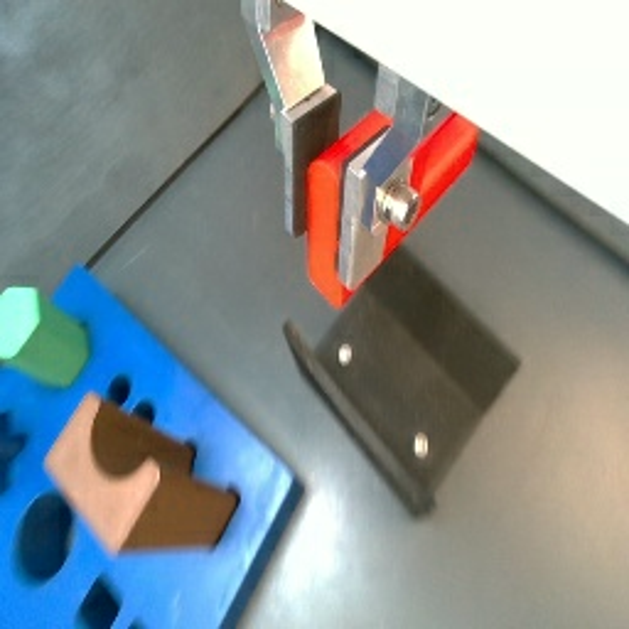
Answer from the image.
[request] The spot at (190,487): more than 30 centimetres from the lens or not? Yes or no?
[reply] no
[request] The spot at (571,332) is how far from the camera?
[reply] about 29.5 centimetres
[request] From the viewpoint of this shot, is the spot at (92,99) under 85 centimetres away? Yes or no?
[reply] yes
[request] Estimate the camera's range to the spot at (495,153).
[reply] about 34.0 centimetres
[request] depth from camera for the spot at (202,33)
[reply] about 37.8 centimetres
